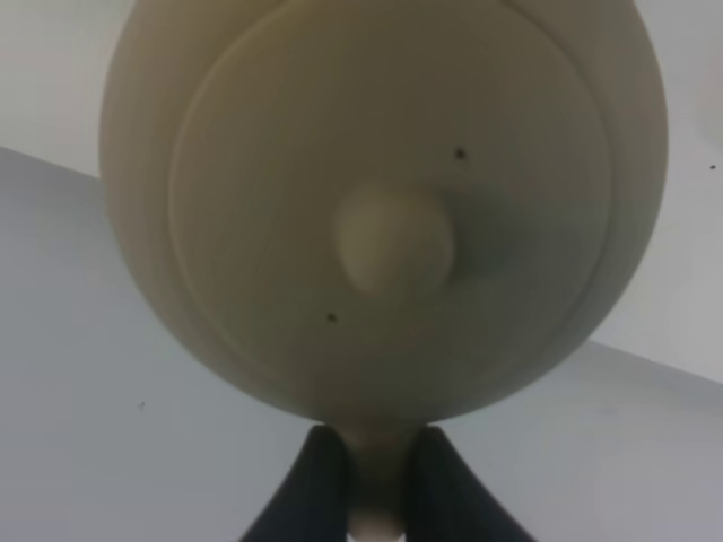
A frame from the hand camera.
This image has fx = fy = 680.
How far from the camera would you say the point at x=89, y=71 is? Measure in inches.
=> 11.0 in.
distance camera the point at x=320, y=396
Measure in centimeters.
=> 10.3 cm.
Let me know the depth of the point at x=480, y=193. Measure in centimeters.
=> 9.1 cm.
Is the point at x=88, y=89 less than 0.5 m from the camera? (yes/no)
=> Yes.
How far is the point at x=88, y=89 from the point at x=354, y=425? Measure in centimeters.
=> 24.3 cm.
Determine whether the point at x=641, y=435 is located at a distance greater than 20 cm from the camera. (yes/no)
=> Yes.
